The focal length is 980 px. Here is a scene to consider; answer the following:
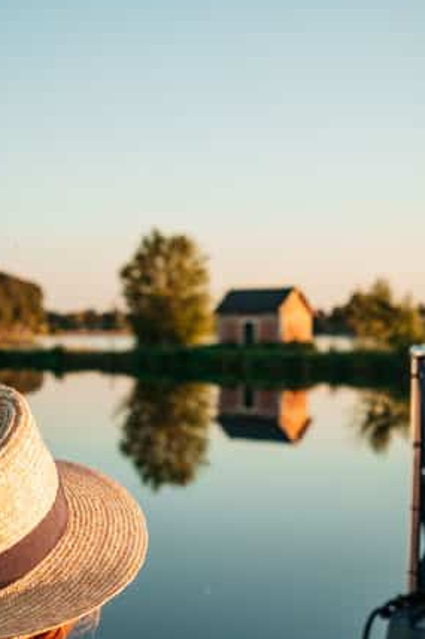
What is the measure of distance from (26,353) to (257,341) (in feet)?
57.4

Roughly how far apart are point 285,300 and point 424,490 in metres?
69.6

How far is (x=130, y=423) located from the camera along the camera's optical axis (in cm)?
3056

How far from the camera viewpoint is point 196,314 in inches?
2652

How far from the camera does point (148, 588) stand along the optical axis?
37.5 feet

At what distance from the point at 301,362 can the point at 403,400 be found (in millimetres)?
17287

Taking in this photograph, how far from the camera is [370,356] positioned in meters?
53.5

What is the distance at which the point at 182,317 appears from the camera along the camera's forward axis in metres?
66.8

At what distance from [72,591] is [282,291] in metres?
73.5

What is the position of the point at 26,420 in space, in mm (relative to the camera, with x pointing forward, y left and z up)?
(1373, 264, -144)

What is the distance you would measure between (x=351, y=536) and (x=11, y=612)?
13.5m

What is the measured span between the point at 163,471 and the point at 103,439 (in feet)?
20.3

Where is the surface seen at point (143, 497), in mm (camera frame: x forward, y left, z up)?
(16878, 1201, -3125)

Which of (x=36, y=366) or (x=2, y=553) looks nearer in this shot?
(x=2, y=553)

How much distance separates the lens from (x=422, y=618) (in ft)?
11.9

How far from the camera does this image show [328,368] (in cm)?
5593

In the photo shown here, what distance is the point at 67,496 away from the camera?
60.3 inches

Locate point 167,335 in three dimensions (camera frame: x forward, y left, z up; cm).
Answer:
(6670, 306, -114)

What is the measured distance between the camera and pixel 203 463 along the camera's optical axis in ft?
70.4
